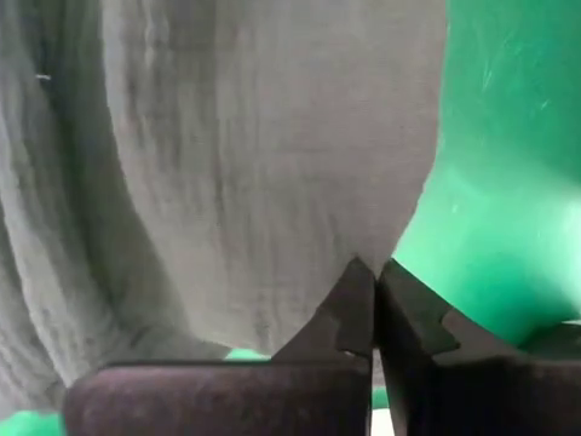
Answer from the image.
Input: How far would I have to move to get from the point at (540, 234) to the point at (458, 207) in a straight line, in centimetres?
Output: 5.5
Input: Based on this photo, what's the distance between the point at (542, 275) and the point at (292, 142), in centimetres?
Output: 16.7
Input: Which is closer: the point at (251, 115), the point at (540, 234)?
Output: point at (251, 115)
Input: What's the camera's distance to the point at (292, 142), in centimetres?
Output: 13.5
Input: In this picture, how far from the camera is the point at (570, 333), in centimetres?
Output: 19.9
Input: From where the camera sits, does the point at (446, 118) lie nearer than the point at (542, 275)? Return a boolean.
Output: true
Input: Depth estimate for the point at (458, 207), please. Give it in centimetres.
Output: 18.3
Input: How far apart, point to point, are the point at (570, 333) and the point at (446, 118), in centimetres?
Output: 14.1
